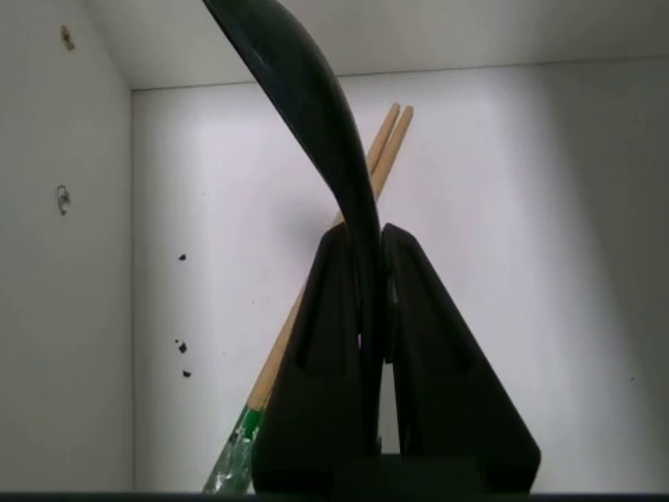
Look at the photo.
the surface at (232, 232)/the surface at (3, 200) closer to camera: the surface at (3, 200)
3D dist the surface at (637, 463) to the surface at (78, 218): 240 millimeters
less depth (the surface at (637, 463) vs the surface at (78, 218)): the surface at (78, 218)
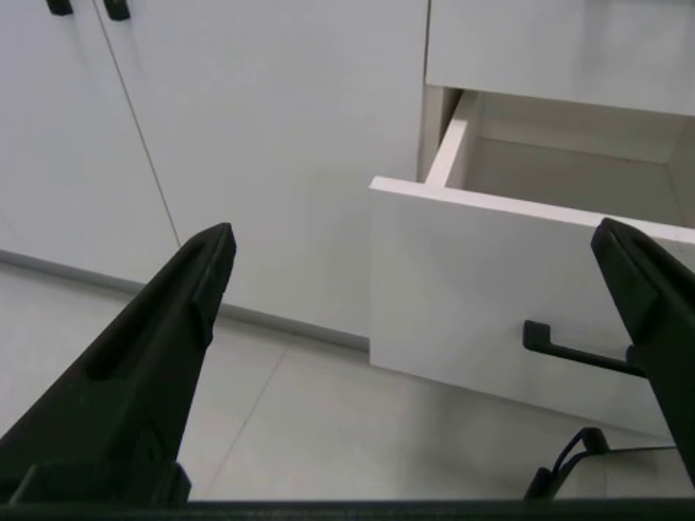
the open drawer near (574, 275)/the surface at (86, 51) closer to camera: the open drawer near (574, 275)
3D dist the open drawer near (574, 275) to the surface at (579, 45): 232 millimeters
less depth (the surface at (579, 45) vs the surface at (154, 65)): the surface at (579, 45)
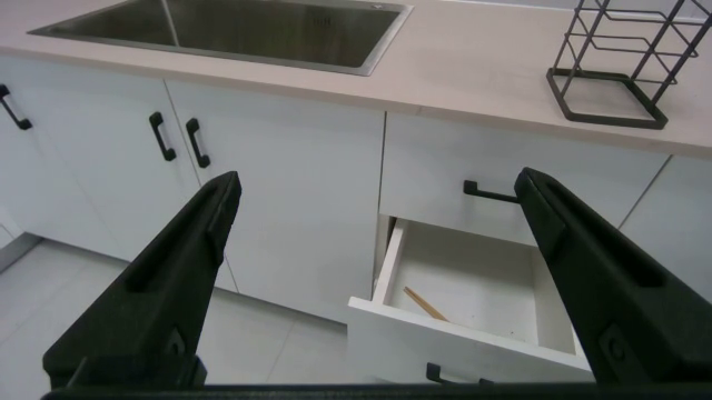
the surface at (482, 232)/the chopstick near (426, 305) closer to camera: the surface at (482, 232)
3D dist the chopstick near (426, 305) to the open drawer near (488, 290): 142 millimeters
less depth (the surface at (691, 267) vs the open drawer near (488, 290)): the surface at (691, 267)
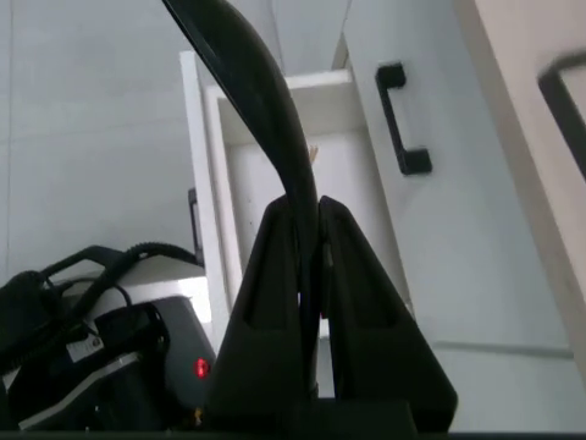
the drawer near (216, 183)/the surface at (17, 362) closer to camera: the drawer near (216, 183)
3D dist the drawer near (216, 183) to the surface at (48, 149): 789 millimeters
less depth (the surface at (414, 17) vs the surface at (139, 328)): the surface at (414, 17)
